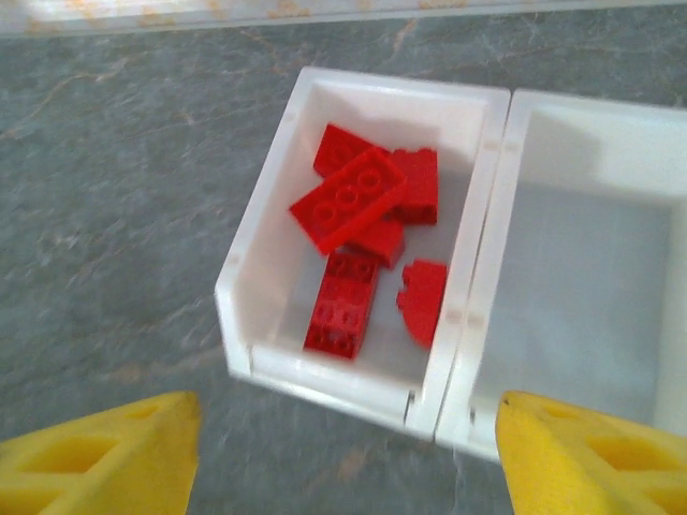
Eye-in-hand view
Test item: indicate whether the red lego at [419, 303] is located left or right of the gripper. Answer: right
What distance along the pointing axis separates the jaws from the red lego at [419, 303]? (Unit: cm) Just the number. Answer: 13.1
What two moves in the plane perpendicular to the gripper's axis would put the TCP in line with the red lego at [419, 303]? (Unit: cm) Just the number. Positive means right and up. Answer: 4.0, -5.5
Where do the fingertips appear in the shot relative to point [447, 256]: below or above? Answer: below
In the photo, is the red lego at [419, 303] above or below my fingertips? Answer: above
